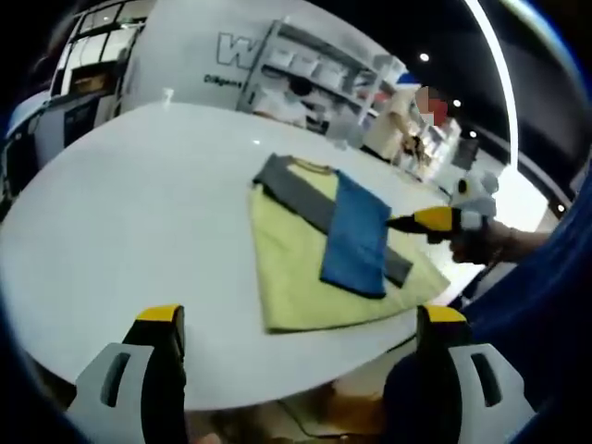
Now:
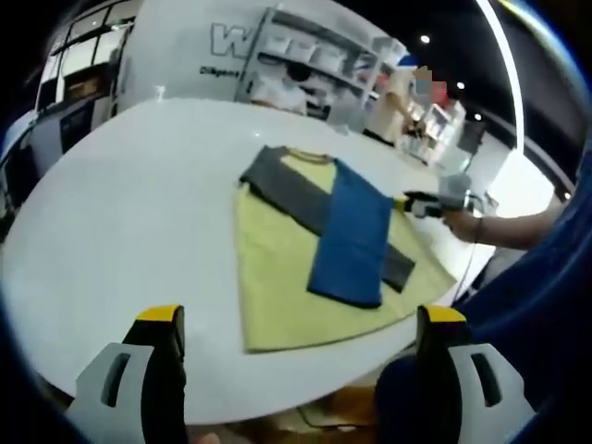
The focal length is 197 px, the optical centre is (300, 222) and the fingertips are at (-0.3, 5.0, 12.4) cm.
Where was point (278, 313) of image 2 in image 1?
[294, 298]
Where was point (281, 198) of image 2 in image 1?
[291, 200]
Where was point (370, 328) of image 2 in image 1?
[376, 316]
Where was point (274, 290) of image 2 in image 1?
[289, 278]
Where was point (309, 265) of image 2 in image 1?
[319, 259]
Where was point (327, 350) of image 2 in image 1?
[338, 333]
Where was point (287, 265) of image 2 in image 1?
[299, 257]
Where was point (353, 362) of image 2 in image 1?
[362, 346]
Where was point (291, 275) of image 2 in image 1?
[304, 266]
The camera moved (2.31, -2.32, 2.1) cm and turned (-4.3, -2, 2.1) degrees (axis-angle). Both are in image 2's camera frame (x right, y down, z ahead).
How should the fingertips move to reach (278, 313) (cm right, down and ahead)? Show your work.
Match in image 1: (294, 298)
Lens distortion: too large to triangulate
Estimated depth ≈ 16.5 cm
Right of the camera ≈ -2.0 cm
Down from the camera ≈ 8.3 cm
From the fingertips = (right, down, depth) - fingertips = (-2.0, 8.3, 16.5) - (-0.3, 5.0, 12.4) = (-1.7, 3.3, 4.1) cm
Between the fingers? no
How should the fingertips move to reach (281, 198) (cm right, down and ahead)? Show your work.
Match in image 1: (291, 200)
Lens distortion: small
With the camera's turn undone = (291, 200) rotated by (4.3, 2, -2.1) degrees = (297, 185)
Parallax in x = 297 - 281 = 16 px
Pixels from centre = 297 - 300 = -3 px
Depth = (focal length * move right - pixels from centre * move ahead) / parallax = (197 * 2.31 - (-3) * 2.1) / 16 = (455.07 - (-6.3)) / 16 = 461.37 / 16 = 28.8 cm
Right of the camera = (x - centre x) * depth / focal length = (281 - 300) * 28.8 / 197 = -2.8 cm
Down from the camera = (y - centre y) * depth / focal length = (198 - 222) * 28.8 / 197 = -3.5 cm
From the fingertips = (right, down, depth) - fingertips = (-2.8, -3.5, 28.8) - (-0.3, 5.0, 12.4) = (-2.5, -8.5, 16.4) cm
Between the fingers? no
